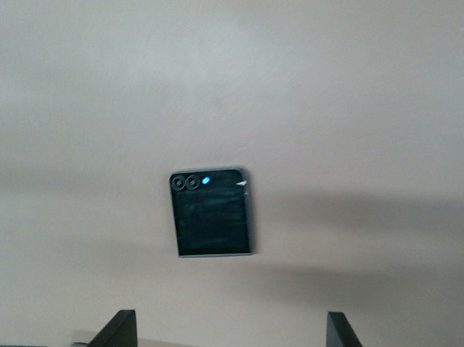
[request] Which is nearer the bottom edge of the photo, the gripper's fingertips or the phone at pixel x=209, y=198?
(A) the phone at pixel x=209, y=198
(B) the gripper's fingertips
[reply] (B) the gripper's fingertips
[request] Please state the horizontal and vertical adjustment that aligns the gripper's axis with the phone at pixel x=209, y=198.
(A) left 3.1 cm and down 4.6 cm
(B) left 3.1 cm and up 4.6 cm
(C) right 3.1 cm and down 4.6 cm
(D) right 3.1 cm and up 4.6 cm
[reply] (B) left 3.1 cm and up 4.6 cm
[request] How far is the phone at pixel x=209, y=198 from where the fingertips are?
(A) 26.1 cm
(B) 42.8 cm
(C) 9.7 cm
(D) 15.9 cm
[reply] (D) 15.9 cm
